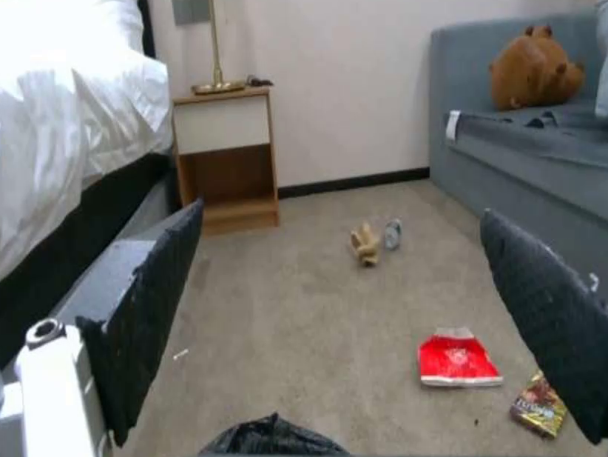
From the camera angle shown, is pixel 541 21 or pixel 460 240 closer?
pixel 460 240

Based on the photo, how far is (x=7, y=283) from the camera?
1.967 feet

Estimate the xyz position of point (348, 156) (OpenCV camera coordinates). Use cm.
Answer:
(23.4, -28.3, 188.6)

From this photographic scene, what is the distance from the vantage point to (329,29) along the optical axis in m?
1.746

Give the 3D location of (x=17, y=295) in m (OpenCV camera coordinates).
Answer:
(-0.483, 0.084, 0.619)

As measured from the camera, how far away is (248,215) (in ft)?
5.166

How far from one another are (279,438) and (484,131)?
51.07 inches

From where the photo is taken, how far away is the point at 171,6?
1655mm

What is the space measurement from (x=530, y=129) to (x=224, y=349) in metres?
1.037

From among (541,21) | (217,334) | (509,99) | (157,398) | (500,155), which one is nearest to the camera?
(157,398)

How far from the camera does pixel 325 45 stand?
5.776ft

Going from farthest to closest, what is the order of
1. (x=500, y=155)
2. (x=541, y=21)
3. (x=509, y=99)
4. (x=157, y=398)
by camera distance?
(x=541, y=21), (x=509, y=99), (x=500, y=155), (x=157, y=398)

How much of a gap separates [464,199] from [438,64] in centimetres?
54.2

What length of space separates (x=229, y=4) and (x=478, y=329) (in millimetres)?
1476

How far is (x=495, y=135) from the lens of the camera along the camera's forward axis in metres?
1.256

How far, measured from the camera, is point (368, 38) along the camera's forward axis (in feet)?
5.804

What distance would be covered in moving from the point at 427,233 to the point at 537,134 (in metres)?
0.454

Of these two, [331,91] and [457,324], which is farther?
[331,91]

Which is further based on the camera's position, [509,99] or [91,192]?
[509,99]

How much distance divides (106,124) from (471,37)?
5.148ft

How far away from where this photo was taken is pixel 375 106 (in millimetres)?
1845

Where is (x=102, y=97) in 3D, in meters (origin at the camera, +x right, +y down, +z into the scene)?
(-0.507, -0.248, 0.917)

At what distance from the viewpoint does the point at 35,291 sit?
67.0cm
